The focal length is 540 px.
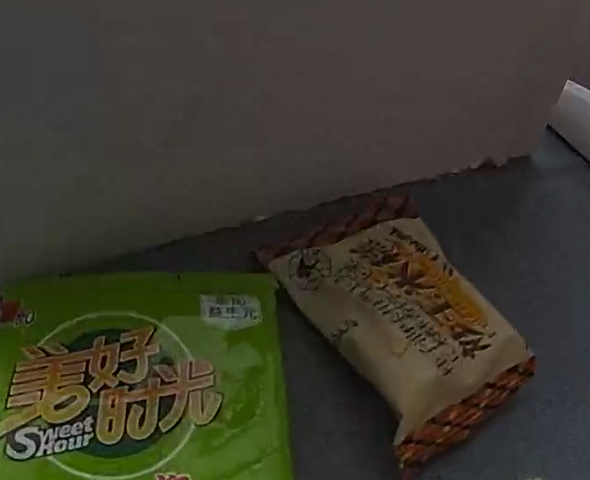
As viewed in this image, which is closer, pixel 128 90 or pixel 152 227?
pixel 128 90

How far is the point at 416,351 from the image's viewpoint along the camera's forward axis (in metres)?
0.13

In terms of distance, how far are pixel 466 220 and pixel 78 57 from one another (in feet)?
0.50

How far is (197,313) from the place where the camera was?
131 mm

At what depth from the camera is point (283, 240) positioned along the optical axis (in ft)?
0.57

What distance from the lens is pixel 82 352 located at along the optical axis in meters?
0.12

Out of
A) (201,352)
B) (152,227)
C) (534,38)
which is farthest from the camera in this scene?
(534,38)

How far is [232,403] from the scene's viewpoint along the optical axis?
0.12m

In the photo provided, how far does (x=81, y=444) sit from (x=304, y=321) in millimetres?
74

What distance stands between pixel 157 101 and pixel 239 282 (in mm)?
51

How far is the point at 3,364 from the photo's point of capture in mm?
108

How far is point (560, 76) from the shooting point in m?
0.21

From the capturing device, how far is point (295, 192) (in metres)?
0.18

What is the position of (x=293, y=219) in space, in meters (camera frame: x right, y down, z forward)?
(0.000, -0.007, 0.181)

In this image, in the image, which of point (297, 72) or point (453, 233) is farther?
point (453, 233)

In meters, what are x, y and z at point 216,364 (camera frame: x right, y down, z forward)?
(-0.018, 0.029, 0.123)

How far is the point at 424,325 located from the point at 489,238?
7.7cm

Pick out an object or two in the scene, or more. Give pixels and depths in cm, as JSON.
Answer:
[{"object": "green seaweed packet", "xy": [131, 404], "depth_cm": 11.0}, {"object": "tan snack packet", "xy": [409, 326], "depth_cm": 13.9}, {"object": "white open box", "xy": [157, 75], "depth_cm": 11.8}]
